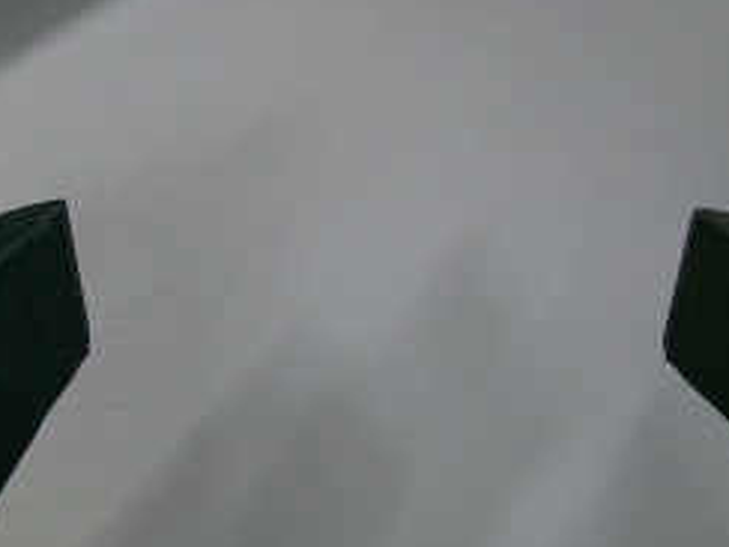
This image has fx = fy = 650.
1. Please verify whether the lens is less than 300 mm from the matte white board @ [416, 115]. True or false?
true
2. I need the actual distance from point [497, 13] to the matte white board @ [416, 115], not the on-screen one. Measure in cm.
Just about 5.3 cm.
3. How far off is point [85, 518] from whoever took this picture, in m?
Close to 0.126 m.
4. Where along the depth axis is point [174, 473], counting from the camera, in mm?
Roughly 132 mm.
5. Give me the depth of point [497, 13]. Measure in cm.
Maybe 20.8 cm.
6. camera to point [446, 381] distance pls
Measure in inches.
Looks like 5.8 in.
